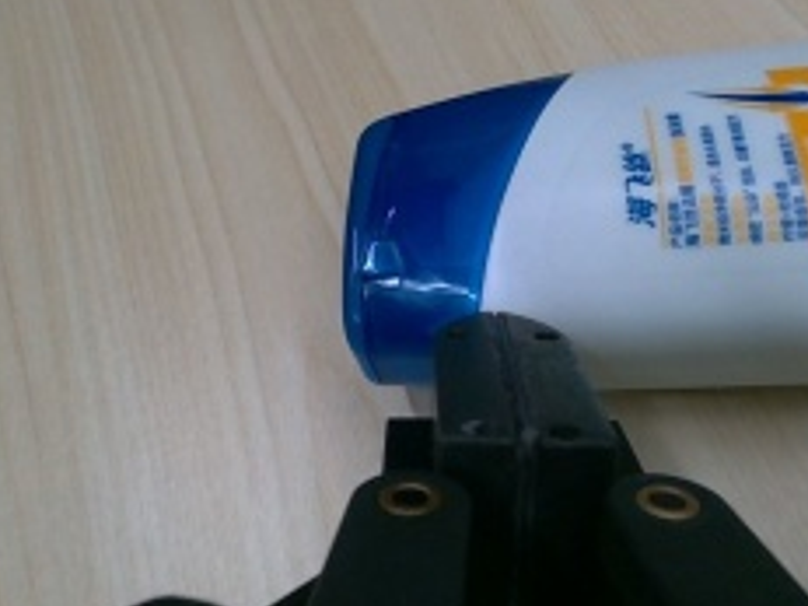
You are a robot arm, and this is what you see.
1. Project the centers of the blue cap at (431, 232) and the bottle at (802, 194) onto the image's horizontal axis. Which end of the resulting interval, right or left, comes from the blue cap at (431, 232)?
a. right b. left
b. left
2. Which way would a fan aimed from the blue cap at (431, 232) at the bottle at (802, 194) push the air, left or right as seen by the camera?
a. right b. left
a. right
